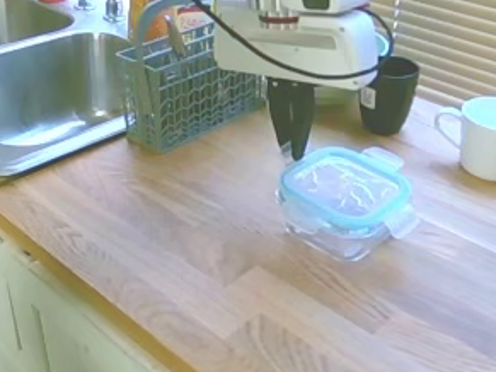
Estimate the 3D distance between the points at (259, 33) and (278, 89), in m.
0.066
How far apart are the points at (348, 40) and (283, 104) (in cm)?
12.8
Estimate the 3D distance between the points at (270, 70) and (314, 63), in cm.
6.3
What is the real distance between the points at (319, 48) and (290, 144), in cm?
13.3
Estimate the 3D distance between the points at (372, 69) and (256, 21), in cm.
14.0
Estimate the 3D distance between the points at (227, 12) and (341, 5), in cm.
15.9
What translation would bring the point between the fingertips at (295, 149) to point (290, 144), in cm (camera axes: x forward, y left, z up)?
-0.5, 0.6, 0.6
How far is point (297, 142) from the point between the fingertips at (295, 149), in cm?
2.2
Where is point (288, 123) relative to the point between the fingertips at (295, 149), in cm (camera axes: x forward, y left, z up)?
-1.6, 0.9, 2.9
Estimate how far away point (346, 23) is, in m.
0.635
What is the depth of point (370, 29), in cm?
65.7
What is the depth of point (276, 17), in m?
0.685
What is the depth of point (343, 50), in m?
0.654
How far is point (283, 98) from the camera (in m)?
0.738
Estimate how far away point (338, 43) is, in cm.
65.6
